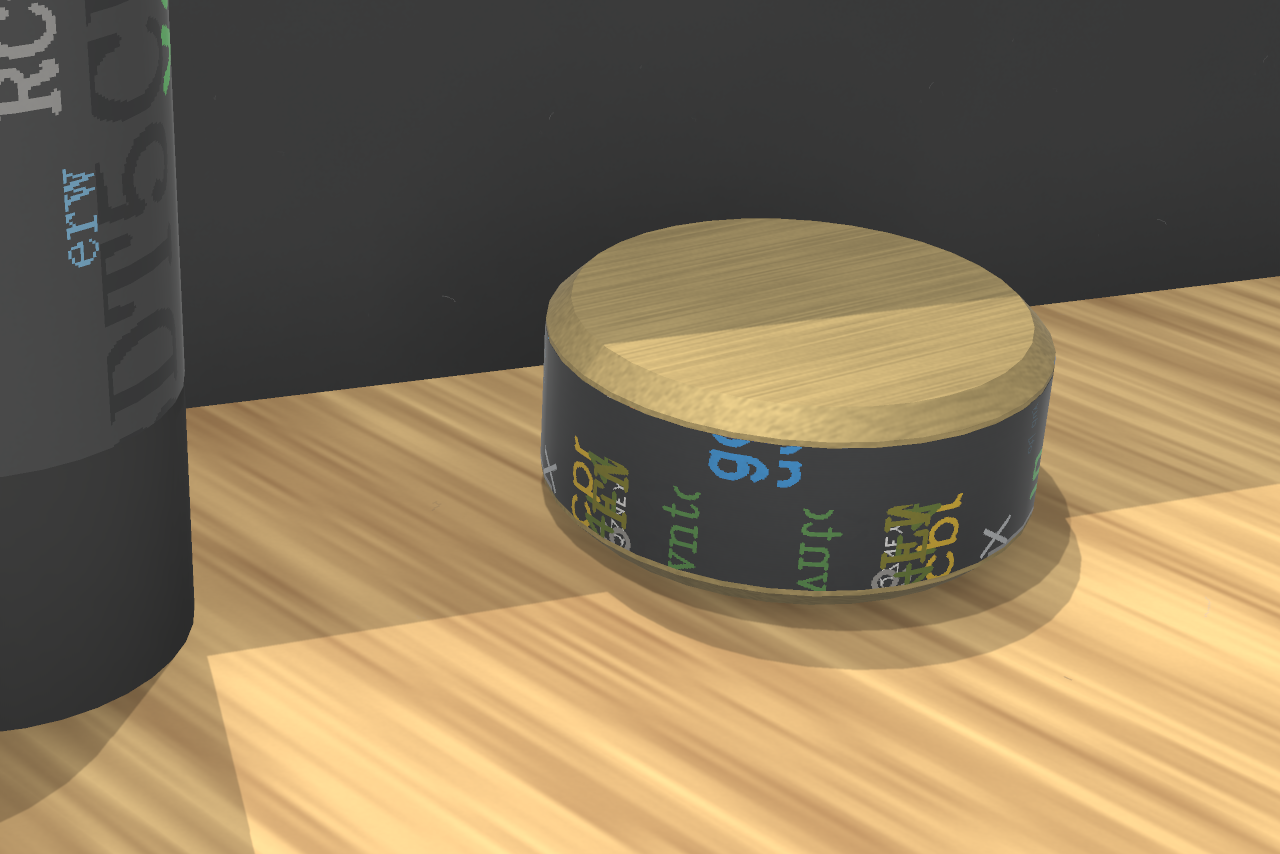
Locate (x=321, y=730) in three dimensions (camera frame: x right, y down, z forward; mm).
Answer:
(-45, 43, 315)

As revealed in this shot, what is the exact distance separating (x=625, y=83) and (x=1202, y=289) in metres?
0.146

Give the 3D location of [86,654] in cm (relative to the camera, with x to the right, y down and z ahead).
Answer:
(-7.8, 3.2, 31.2)

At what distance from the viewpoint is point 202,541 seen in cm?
36.0

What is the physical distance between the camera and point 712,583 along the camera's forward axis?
0.348 m

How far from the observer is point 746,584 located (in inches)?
13.65

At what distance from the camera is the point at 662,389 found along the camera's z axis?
1.122ft

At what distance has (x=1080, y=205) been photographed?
0.457m

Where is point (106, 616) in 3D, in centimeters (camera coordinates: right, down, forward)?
(-7.5, 2.7, 31.2)

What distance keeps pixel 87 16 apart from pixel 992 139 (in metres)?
0.217

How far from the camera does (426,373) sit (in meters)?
0.417

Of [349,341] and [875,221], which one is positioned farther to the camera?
[875,221]

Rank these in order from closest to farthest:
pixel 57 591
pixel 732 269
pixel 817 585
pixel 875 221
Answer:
pixel 57 591 < pixel 817 585 < pixel 732 269 < pixel 875 221

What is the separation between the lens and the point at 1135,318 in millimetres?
461

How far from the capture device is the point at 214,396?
40.3 centimetres

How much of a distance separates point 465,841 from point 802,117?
18.0 centimetres

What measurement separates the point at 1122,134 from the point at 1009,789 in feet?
0.610

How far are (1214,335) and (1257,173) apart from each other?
0.133 feet

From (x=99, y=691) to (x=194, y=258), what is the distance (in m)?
0.100

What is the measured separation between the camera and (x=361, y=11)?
0.381 metres

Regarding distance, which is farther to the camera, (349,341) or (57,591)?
(349,341)

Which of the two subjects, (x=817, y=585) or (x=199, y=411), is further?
(x=199, y=411)

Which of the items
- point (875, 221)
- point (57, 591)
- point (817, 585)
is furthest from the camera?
point (875, 221)
